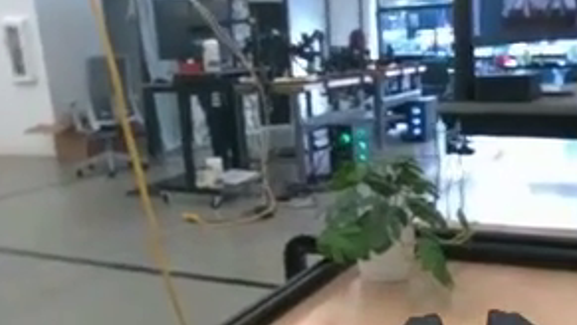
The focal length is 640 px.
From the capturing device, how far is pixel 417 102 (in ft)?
15.465

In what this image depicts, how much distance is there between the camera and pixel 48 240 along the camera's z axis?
383.1 cm

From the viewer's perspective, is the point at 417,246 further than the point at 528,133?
No

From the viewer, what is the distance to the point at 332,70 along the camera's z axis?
476.5cm

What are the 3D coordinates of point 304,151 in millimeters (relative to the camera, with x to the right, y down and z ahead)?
(127, -70, 4502)

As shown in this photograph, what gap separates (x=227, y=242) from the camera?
11.767 ft

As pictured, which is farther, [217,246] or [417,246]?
[217,246]

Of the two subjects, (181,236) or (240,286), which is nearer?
(240,286)

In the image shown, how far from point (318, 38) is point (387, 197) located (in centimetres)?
416.8

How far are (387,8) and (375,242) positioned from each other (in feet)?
14.566

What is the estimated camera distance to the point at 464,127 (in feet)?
4.191

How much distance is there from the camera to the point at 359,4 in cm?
491.0

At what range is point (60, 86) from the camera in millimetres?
5687

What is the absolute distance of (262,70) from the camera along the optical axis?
4595 millimetres

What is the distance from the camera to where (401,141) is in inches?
186.15

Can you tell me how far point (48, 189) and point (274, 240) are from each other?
2.300m

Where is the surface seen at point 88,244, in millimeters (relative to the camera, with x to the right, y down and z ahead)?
(-1065, 456, 3685)

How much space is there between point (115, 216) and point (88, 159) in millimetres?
1578

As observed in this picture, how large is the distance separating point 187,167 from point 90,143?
1.372 metres

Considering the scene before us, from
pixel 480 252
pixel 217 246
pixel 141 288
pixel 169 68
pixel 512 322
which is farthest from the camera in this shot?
pixel 169 68

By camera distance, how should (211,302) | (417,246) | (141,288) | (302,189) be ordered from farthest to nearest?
(302,189) → (141,288) → (211,302) → (417,246)

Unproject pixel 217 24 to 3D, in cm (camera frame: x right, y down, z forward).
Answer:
(-45.9, -93.1, 461.7)

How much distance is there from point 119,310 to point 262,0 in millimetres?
2706
